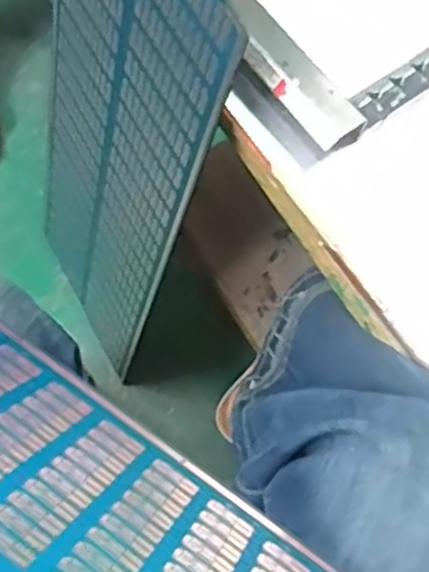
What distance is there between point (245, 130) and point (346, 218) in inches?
3.72

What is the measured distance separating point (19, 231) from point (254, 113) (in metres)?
0.601

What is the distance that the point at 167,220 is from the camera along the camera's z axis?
2.097ft

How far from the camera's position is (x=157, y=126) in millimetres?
593

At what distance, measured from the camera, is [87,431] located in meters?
0.325

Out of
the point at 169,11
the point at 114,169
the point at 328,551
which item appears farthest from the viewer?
the point at 114,169

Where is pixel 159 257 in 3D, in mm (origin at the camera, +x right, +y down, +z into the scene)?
(-52, -26, 686)

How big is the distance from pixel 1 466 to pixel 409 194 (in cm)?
36.1

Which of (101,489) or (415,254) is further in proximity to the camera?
(415,254)

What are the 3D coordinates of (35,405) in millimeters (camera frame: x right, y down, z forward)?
(-79, 53, 321)

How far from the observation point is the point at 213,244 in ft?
2.910

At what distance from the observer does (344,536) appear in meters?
0.356

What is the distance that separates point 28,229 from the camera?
1.037 meters

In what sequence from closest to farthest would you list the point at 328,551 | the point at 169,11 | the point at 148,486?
the point at 148,486, the point at 328,551, the point at 169,11

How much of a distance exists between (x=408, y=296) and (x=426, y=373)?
0.061 metres

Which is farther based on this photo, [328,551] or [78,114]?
[78,114]

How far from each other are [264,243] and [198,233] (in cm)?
8.1

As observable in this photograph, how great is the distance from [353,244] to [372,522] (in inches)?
8.26

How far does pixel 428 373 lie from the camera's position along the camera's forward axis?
1.503 ft

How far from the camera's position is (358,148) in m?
0.534

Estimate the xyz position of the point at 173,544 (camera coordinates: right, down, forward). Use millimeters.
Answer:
(-16, 104, 292)

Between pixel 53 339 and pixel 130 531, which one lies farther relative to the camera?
pixel 53 339

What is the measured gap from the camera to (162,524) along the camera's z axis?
298mm
